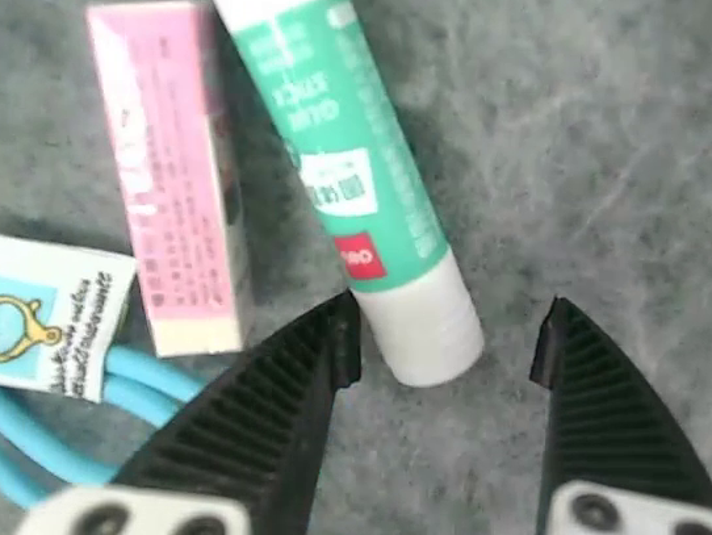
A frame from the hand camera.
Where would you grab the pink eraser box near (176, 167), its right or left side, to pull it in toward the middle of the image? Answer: right
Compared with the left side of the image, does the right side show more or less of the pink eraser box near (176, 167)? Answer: less
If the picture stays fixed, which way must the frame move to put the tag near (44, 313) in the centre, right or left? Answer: left
